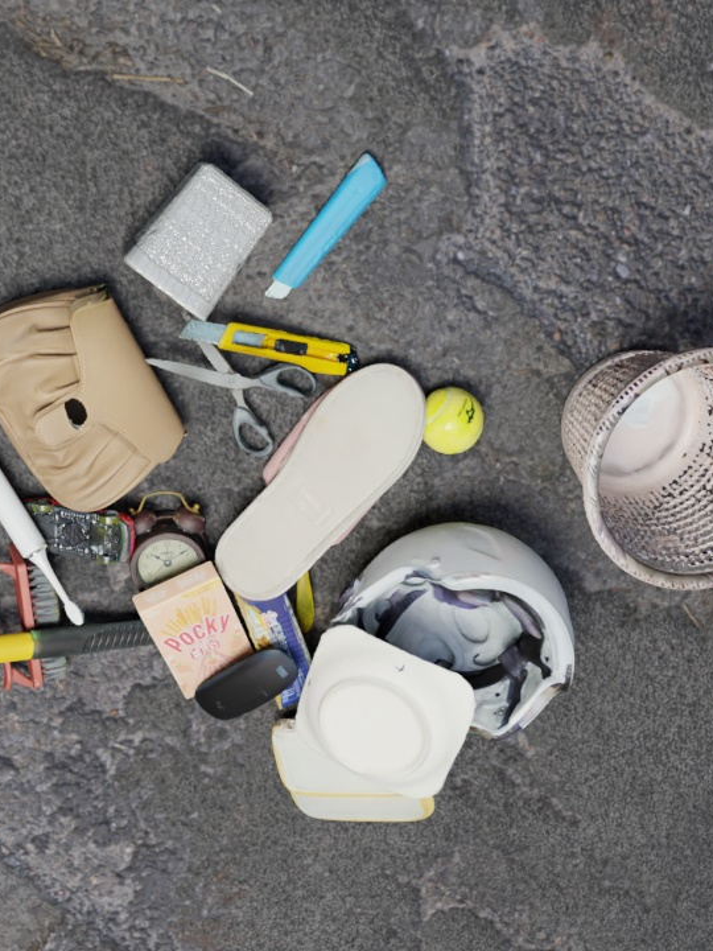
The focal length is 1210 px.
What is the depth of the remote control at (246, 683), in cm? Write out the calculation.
Edges: (203, 709), (292, 658)
True size parallel to the image plane ≈ 10.2 cm
Size in the image = √((292 - 203)² + (709 - 658)²) = 103 px
Depth = focal length · true size / size in the image = 1210 · 10.2 / 103 = 119.8 cm
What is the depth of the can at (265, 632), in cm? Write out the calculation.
Edges: (263, 599), (294, 706)
True size parallel to the image plane ≈ 11.4 cm
Size in the image = √((294 - 263)² + (706 - 599)²) = 111 px
Depth = focal length · true size / size in the image = 1210 · 11.4 / 111 = 124.3 cm
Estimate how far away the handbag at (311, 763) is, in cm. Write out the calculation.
Edges: (272, 727), (431, 816)
True size parallel to the image plane ≈ 18.6 cm
Size in the image = √((431 - 272)² + (816 - 727)²) = 182 px
Depth = focal length · true size / size in the image = 1210 · 18.6 / 182 = 123.7 cm
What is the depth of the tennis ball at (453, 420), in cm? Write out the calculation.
Edges: (453, 386), (453, 455)
True size parallel to the image plane ≈ 6.8 cm
Size in the image = 455 - 386 = 69 px
Depth = focal length · true size / size in the image = 1210 · 6.8 / 69 = 119.2 cm
